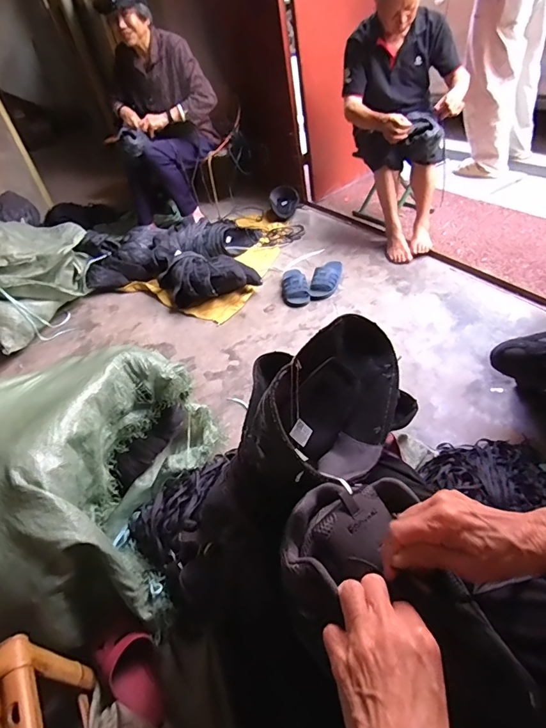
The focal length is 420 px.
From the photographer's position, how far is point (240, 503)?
0.556 m

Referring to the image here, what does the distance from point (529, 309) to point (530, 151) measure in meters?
1.505

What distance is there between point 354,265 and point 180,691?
1.535m

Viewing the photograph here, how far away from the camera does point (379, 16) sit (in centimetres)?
157.0

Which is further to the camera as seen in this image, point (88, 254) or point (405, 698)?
point (88, 254)

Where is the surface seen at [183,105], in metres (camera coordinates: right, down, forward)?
(-0.422, -1.220, 1.973)

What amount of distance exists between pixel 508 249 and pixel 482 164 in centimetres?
82.1

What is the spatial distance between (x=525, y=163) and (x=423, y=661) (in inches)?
106.88

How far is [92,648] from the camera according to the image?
30.85 inches

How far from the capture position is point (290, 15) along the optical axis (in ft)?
6.121

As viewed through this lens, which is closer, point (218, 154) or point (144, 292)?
point (144, 292)

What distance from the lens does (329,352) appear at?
0.569 metres

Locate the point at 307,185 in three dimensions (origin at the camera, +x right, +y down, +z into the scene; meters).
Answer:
(0.194, -1.015, 2.369)

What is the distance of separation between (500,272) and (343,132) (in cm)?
125.1

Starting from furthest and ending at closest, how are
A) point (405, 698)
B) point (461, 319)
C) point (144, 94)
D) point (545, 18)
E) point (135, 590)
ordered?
point (144, 94)
point (545, 18)
point (461, 319)
point (135, 590)
point (405, 698)

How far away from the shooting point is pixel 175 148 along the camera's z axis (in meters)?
2.073

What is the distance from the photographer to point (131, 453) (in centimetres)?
105.7

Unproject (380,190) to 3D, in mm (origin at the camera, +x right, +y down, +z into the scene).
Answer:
(443, -711, 1716)

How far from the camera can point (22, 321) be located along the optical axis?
1.678 metres

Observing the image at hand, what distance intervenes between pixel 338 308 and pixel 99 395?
3.071ft

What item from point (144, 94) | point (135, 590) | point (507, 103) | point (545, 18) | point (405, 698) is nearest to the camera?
point (405, 698)

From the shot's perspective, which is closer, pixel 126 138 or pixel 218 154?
pixel 126 138

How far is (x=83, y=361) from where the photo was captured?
1.068 meters
